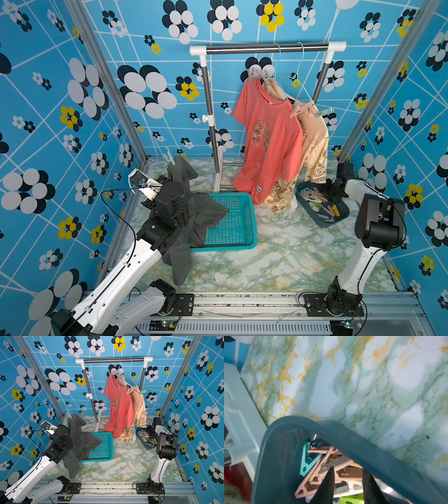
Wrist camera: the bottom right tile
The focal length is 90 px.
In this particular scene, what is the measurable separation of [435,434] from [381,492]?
0.262ft

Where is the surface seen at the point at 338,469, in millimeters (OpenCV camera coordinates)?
(4, 56, 114)

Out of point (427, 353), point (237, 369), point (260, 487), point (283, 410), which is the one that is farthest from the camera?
point (237, 369)

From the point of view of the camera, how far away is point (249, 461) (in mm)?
157

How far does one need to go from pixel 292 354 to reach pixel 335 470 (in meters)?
0.18

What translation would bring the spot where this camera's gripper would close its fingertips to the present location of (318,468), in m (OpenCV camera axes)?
(-0.034, 0.011, 0.034)

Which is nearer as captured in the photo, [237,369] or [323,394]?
[323,394]

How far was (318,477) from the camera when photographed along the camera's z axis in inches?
5.14

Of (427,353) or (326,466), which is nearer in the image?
(427,353)

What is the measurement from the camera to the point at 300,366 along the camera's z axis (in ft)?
0.50

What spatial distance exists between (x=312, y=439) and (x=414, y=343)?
0.16 metres

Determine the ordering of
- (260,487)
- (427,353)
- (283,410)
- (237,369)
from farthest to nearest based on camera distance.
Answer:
1. (237,369)
2. (283,410)
3. (260,487)
4. (427,353)

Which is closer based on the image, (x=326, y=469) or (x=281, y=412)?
(x=326, y=469)

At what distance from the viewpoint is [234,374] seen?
0.21 metres

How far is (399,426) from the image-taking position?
0.10 m

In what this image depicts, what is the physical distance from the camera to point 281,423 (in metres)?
0.09

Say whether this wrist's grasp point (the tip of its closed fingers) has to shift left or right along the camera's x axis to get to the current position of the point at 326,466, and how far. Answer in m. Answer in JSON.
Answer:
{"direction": "left", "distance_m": 0.023}

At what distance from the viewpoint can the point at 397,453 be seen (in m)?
0.10

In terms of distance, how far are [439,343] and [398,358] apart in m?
0.03

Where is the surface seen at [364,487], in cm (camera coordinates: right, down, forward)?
(2.6, 5.8, 8.5)

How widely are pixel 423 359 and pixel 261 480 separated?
21.0 cm

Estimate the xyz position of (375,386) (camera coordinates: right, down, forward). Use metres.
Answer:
(0.046, -0.036, 0.105)

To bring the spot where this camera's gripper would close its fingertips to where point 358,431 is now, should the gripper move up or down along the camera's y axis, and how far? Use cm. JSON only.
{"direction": "up", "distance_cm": 3.5}

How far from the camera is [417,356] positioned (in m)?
0.08

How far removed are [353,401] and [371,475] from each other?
0.08 meters

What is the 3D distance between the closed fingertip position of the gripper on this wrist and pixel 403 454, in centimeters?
6.7

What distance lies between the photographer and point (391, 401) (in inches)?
3.89
